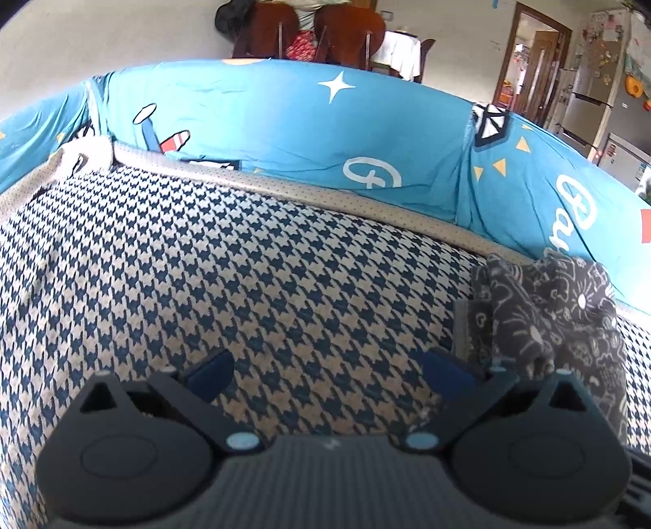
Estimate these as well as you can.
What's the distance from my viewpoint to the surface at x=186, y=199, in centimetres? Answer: approx. 35.2 cm
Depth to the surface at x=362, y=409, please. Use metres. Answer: approx. 0.204 m
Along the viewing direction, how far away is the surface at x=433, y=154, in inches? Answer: approx. 13.3 in
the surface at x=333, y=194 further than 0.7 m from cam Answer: no
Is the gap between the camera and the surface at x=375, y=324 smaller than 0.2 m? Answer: no
